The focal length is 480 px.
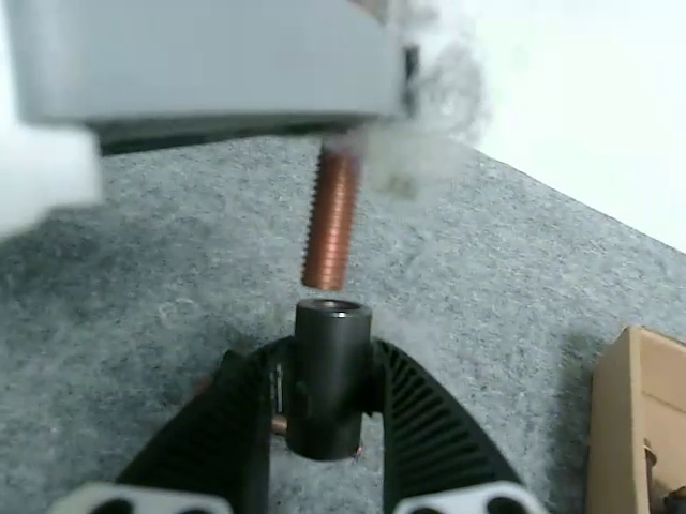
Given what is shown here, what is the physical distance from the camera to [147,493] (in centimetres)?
7.0

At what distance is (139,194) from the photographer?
0.290m

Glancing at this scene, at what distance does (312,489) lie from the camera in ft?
0.628

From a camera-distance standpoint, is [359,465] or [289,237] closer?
[359,465]

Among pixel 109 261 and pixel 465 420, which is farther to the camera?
pixel 109 261

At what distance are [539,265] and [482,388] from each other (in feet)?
0.422

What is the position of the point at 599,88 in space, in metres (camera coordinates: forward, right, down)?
(0.377, 0.190, -0.132)

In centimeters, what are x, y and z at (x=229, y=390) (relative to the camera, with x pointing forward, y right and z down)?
(10.1, -2.6, 2.8)

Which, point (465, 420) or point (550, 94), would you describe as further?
point (550, 94)

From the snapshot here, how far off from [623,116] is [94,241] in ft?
1.253

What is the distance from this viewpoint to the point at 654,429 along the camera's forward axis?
0.258 meters

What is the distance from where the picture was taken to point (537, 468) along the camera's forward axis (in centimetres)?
22.4

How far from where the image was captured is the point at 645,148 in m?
0.383

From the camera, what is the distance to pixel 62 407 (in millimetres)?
190

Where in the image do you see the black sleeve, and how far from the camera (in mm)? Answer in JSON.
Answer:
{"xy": [330, 375], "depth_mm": 116}

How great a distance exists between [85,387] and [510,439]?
0.191 meters

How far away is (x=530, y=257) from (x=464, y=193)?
3.00 inches

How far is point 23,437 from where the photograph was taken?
0.585 feet
